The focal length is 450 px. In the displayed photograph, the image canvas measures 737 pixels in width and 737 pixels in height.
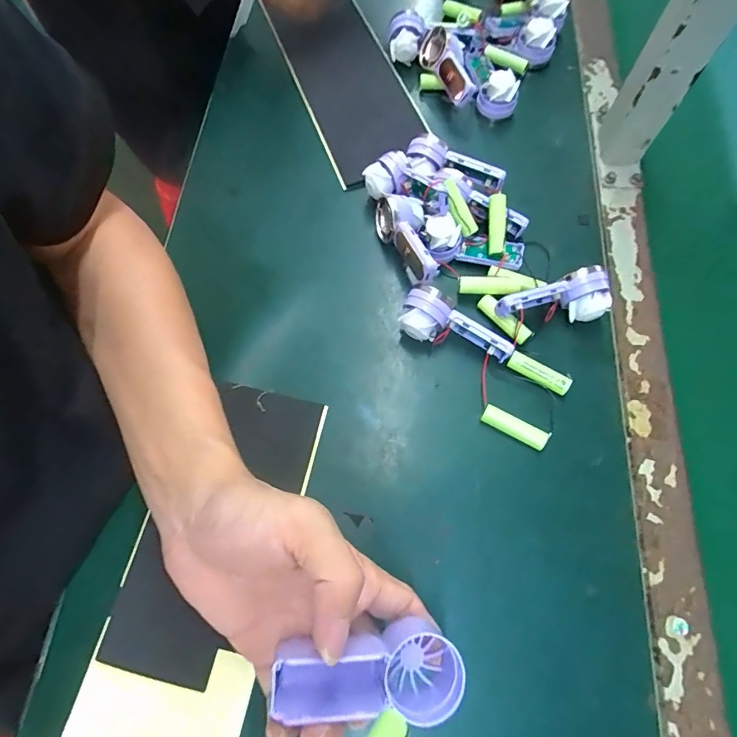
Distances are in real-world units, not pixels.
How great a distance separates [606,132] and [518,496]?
1.229 ft

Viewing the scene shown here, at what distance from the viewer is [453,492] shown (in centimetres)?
33.8

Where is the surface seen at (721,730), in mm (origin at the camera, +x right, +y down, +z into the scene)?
(219, 225, 278)

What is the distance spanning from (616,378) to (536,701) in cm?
23.7

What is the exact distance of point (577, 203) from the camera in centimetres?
44.4

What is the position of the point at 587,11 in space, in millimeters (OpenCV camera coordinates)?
(322, -524, 655)

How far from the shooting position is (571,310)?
14.54 inches

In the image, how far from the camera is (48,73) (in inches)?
10.01

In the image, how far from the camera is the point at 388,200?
390 millimetres

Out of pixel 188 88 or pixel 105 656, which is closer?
pixel 105 656

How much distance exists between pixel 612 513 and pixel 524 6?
1.917 ft

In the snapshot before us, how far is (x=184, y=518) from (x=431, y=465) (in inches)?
7.37

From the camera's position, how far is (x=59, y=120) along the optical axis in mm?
260

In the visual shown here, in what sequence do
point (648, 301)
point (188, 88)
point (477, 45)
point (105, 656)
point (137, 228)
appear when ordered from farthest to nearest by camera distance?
point (188, 88)
point (477, 45)
point (648, 301)
point (137, 228)
point (105, 656)

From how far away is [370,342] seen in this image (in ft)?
1.251

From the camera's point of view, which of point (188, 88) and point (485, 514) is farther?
point (188, 88)

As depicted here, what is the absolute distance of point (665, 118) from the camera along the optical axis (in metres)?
0.394

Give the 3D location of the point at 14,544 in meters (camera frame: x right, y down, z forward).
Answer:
(-0.221, 0.110, 0.279)

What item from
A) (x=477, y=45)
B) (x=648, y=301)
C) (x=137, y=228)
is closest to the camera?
(x=137, y=228)

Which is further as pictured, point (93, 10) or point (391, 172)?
point (93, 10)

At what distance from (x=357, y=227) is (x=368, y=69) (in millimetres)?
249

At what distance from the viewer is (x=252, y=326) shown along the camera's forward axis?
15.05 inches

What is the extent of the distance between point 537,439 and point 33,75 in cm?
38.8
